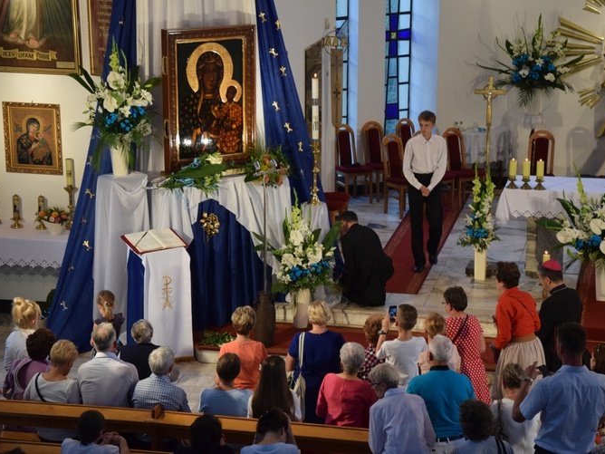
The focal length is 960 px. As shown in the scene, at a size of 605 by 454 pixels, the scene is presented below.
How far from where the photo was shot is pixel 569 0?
1445 cm

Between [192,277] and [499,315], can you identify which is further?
[192,277]

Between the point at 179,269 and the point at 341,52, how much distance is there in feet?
19.6

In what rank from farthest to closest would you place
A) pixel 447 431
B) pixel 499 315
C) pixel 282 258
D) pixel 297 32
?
pixel 297 32 → pixel 282 258 → pixel 499 315 → pixel 447 431

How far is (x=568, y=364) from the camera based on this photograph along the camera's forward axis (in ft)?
16.9

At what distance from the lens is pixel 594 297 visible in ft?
30.4

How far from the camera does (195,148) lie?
8965 millimetres

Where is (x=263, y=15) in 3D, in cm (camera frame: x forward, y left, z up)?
(911, 38, 201)

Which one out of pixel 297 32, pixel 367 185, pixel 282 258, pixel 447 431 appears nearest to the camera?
pixel 447 431

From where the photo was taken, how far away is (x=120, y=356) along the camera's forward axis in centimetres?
622

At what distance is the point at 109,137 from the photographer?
27.6ft

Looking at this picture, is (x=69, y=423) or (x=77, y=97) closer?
(x=69, y=423)

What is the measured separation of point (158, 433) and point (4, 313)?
523 cm

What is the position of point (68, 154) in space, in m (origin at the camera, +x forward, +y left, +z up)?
(9.77, 2.39, 0.74)

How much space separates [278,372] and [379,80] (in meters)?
10.2

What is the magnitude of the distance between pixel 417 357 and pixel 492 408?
798 mm

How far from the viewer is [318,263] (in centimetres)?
870

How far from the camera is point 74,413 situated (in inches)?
217

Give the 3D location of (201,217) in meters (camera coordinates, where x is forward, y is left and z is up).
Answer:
(8.86, 0.94, 0.08)

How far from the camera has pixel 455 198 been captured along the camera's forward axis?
14.0 meters

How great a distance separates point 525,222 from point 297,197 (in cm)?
442

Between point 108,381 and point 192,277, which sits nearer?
point 108,381

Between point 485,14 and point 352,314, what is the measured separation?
750 centimetres
